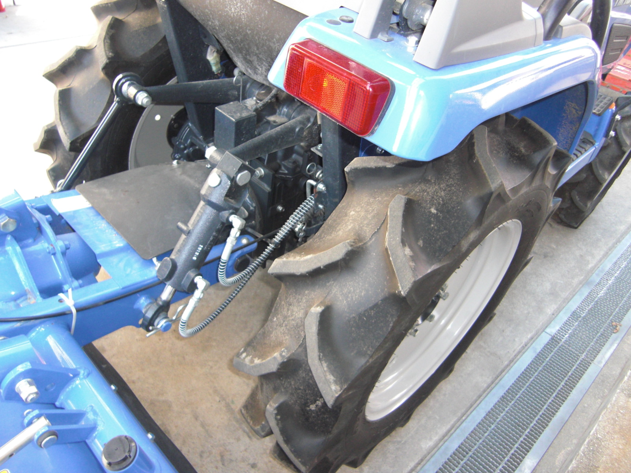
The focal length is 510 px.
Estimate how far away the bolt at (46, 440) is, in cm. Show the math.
Endpoints: (37, 445), (57, 433)
True span ≈ 2.7 cm
Apparent span = √((57 - 37)² + (445 - 433)²) = 23 px
Depth = focal length · true span / apparent span = 510 · 2.7 / 23 = 59.9 cm
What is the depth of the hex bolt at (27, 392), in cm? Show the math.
Endpoints: (20, 380), (35, 400)
True span ≈ 3.2 cm
Apparent span = √((35 - 20)² + (400 - 380)²) = 25 px
Depth = focal length · true span / apparent span = 510 · 3.2 / 25 = 65.3 cm
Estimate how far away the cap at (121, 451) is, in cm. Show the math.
Endpoints: (119, 435), (119, 470)
True span ≈ 4.4 cm
Apparent span = 470 - 435 = 35 px
Depth = focal length · true span / apparent span = 510 · 4.4 / 35 = 64.1 cm
